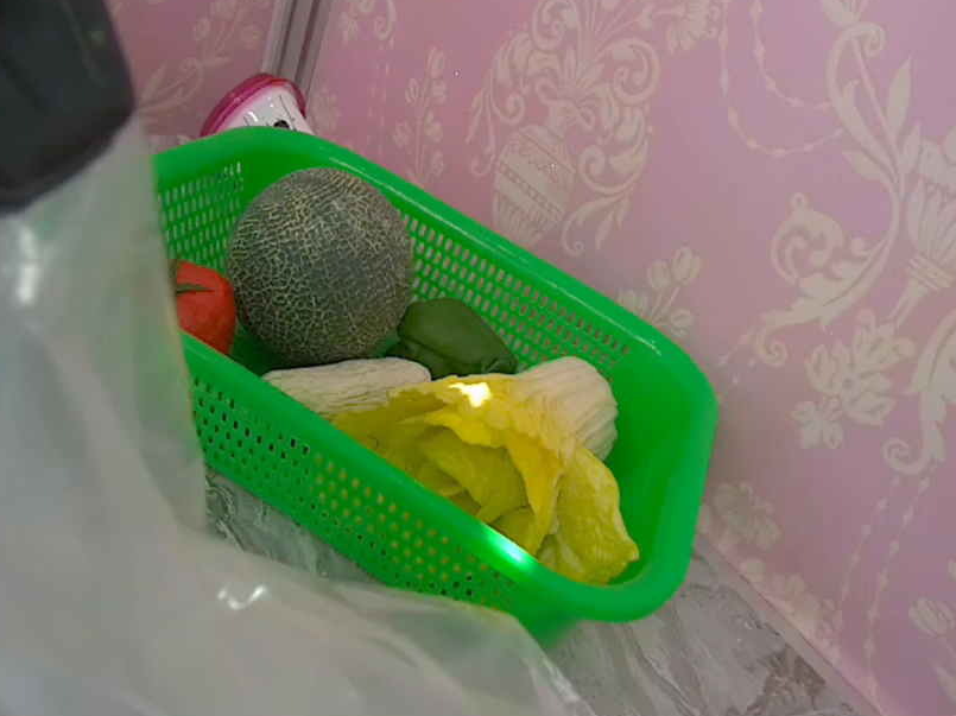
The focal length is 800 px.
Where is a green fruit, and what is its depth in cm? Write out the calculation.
Position in the image: (323, 252)
Edges: (254, 200), (389, 335)
Size in the image = √((389 − 254)² + (335 − 200)²) = 191 px
Actual size ≈ 11.2 cm
Depth = focal length × actual size / size in the image = 800 × 11.2 / 191 = 46.9 cm
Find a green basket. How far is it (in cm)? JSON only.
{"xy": [418, 544], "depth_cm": 39.2}
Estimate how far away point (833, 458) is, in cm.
52.0
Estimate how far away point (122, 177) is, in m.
0.077
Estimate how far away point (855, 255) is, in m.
0.489
